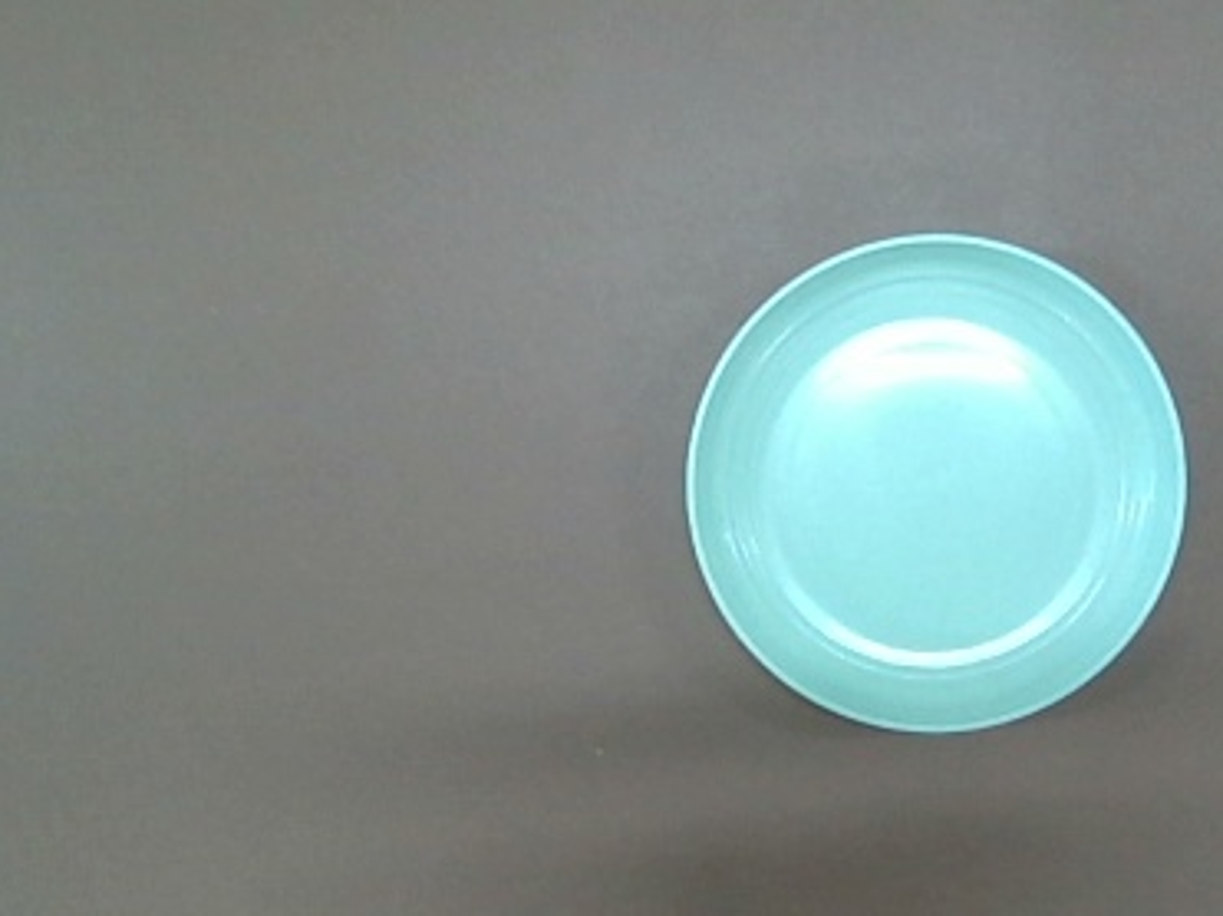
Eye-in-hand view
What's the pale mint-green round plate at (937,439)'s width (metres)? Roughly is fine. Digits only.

0.20

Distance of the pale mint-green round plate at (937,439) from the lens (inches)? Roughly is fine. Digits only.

21

